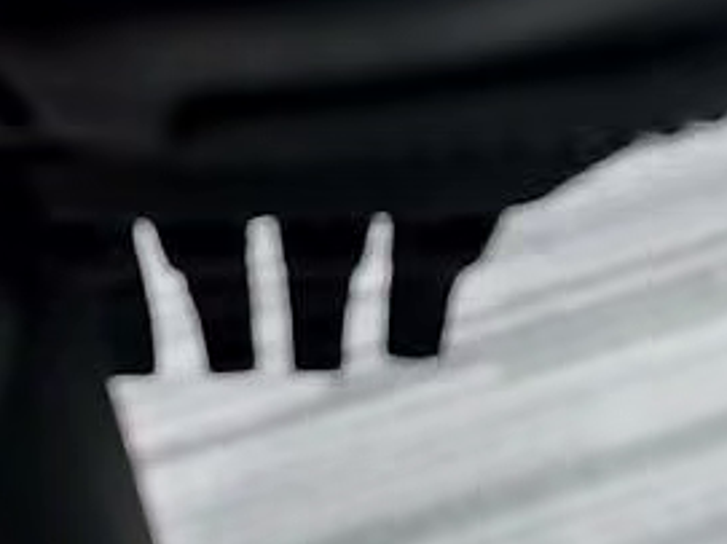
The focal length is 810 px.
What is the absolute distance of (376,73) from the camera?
0.208ft

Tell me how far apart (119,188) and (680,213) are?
2.396 ft

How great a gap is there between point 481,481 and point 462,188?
0.577 metres

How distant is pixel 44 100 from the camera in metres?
0.061

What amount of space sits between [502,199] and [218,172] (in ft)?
0.095

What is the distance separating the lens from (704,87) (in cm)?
6.8

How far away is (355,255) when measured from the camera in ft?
0.482

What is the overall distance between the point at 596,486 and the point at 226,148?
1.991ft

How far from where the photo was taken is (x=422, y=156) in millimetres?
72

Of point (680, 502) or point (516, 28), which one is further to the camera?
point (680, 502)

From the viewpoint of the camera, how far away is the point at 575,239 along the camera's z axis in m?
0.731

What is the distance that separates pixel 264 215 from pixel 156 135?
0.016 m

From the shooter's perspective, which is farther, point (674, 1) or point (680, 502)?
point (680, 502)

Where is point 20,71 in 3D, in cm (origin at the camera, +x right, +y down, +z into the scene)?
(-2.5, -1.4, 5.9)

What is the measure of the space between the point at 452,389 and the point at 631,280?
0.183 meters

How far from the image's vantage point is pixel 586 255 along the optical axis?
0.723m

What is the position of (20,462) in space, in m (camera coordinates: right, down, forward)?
(-0.033, 0.018, 0.073)

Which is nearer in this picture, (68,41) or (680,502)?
(68,41)

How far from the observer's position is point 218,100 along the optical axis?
0.208 ft

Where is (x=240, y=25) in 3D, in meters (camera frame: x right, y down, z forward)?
(-0.009, -0.017, 0.058)

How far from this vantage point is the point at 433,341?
0.148 m
